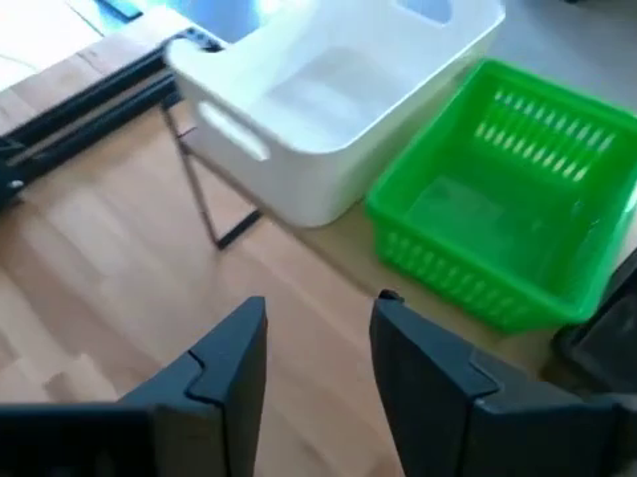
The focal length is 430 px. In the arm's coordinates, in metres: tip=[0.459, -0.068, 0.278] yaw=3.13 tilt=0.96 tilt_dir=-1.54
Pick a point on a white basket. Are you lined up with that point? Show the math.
White basket: pixel (327, 92)
Going straight down, the gripper lands at: (315, 461)
Error right in the image ≈ 0.021 m
Error up in the image ≈ 0.265 m
Image right, in the arm's axes = (cos(yaw), sin(yaw)) = (cos(3.13), sin(3.13)) = (-1.000, 0.012)
Image up, in the arm's axes = (-sin(yaw), cos(yaw)) = (-0.012, -1.000)
Move = error right · image right + error up · image up = 0.021 · (-1.000, 0.012) + 0.265 · (-0.012, -1.000) = (-0.024, -0.265) m
Target = tip + move = (0.459, -0.068) + (-0.024, -0.265) = (0.435, -0.333) m
Length of the move = √((-0.024)² + (-0.265)²) = 0.266 m
Lined up (within 0.02 m)? 0.266 ≥ 0.02, so no
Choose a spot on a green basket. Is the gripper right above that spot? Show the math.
Green basket: pixel (512, 186)
Going straight down, the gripper lands at: (315, 461)
Error right in the image ≈ 0.147 m
Error up in the image ≈ 0.159 m
Image right, in the arm's axes = (cos(yaw), sin(yaw)) = (cos(3.13), sin(3.13)) = (-1.000, 0.012)
Image up, in the arm's axes = (-sin(yaw), cos(yaw)) = (-0.012, -1.000)
Move = error right · image right + error up · image up = 0.147 · (-1.000, 0.012) + 0.159 · (-0.012, -1.000) = (-0.149, -0.157) m
Target = tip + move = (0.459, -0.068) + (-0.149, -0.157) = (0.310, -0.225) m
Length of the move = √((-0.149)² + (-0.157)²) = 0.216 m
Lined up (within 0.02 m)? 0.216 ≥ 0.02, so no
